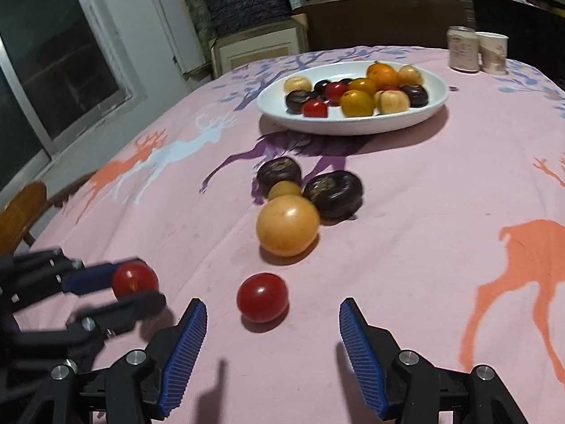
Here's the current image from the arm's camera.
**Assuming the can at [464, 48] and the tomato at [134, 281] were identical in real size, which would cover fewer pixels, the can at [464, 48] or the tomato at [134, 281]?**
The can.

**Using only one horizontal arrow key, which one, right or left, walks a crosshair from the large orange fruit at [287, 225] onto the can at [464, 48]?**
Right.

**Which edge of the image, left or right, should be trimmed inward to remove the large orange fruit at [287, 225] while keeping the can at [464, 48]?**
Left.

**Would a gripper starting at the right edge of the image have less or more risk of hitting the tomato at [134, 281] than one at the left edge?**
Less.

